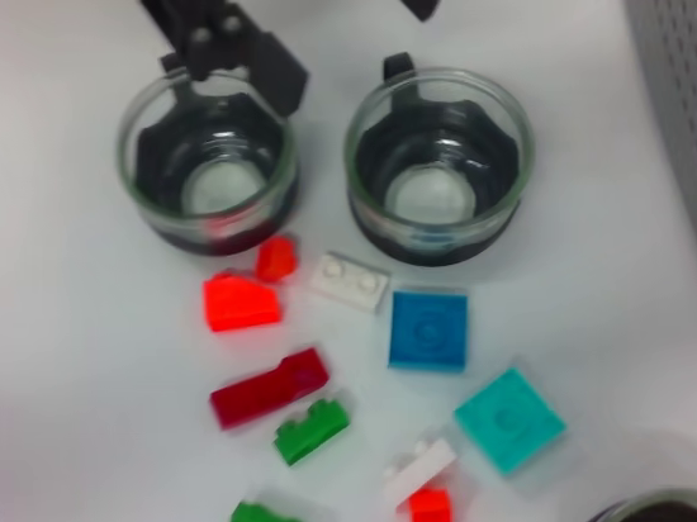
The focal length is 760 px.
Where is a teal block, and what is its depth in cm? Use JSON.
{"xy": [510, 420], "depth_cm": 30.9}
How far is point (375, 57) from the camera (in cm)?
39.0
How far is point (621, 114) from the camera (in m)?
0.37
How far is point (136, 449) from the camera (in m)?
0.32
